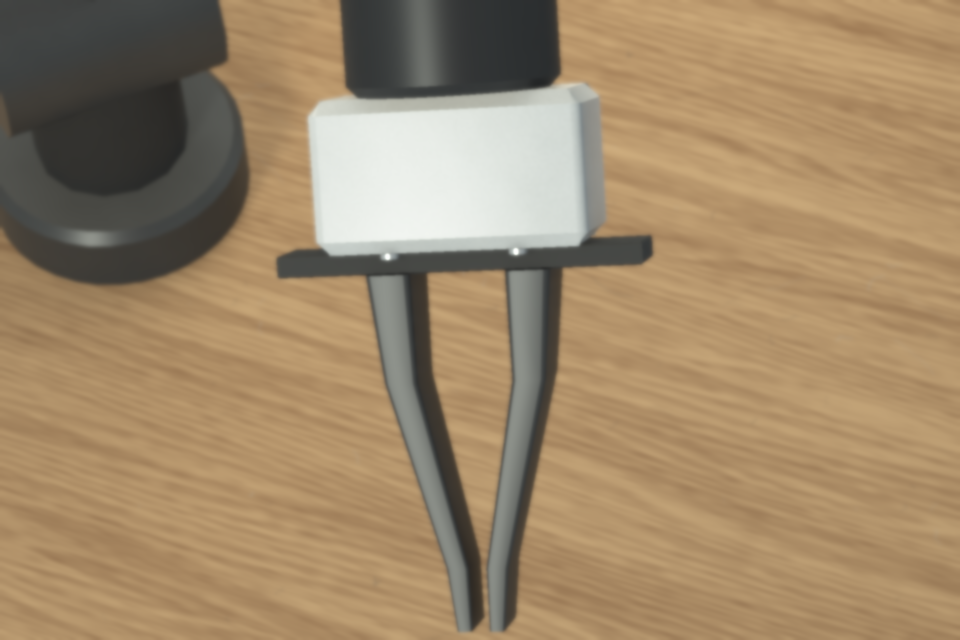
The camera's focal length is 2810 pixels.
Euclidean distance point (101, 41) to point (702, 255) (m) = 0.269
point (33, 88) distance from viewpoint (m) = 1.070
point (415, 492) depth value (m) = 1.104
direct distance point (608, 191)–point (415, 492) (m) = 0.170
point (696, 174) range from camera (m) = 1.194
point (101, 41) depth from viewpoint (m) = 1.070
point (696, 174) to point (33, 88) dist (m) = 0.291
